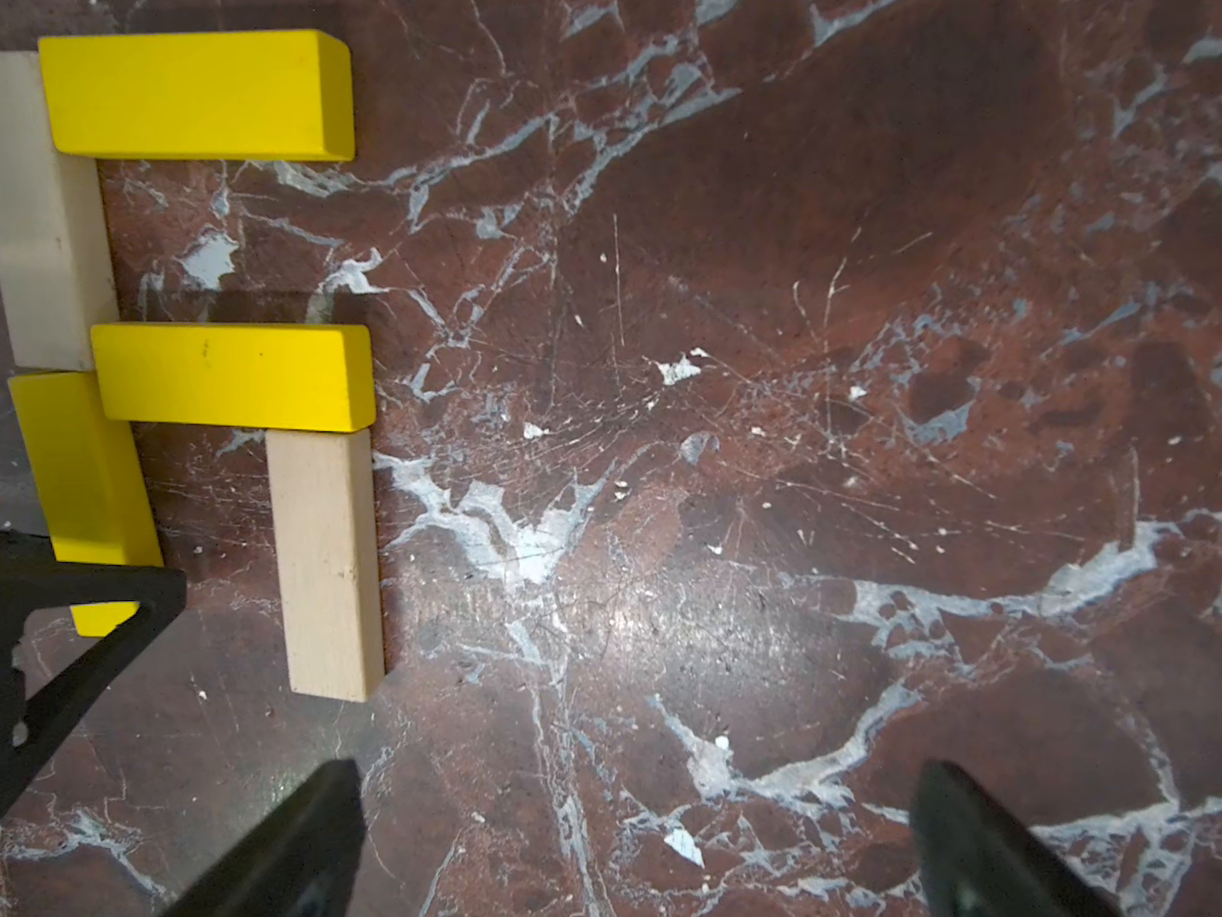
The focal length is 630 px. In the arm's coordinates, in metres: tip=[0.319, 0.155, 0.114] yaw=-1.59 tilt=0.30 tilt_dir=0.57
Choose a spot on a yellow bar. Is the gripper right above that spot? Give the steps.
Yellow bar: at (248, 376)
Where the gripper would land: (698, 521)
Offset right in the picture ≈ -0.141 m
Offset up in the picture ≈ 0.041 m
Picture right, in the arm's axes = (cos(yaw), sin(yaw)) = (cos(-1.59), sin(-1.59)) = (-0.019, -1.000)
Picture up, in the arm's axes = (-sin(yaw), cos(yaw)) = (1.000, -0.019)
Move = offset right × picture right + offset up × picture up = -0.141 × (-0.019, -1.000) + 0.041 × (1.000, -0.019) = (0.044, 0.140) m
New position = tip + move = (0.319, 0.155) + (0.044, 0.140) = (0.363, 0.295) m
Distance to move = √(0.044² + 0.140²) = 0.147 m
Lined up (within 0.02 m)? 0.147 ≥ 0.02, so no
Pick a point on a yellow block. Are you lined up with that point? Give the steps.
Yellow block: at (241, 94)
Where the gripper would land: (698, 521)
Offset right in the picture ≈ -0.130 m
Offset up in the picture ≈ 0.117 m
Picture right, in the arm's axes = (cos(yaw), sin(yaw)) = (cos(-1.59), sin(-1.59)) = (-0.019, -1.000)
Picture up, in the arm's axes = (-sin(yaw), cos(yaw)) = (1.000, -0.019)
Move = offset right × picture right + offset up × picture up = -0.130 × (-0.019, -1.000) + 0.117 × (1.000, -0.019) = (0.119, 0.128) m
New position = tip + move = (0.319, 0.155) + (0.119, 0.128) = (0.438, 0.283) m
Distance to move = √(0.119² + 0.128²) = 0.175 m
Lined up (within 0.02 m)? 0.175 ≥ 0.02, so no
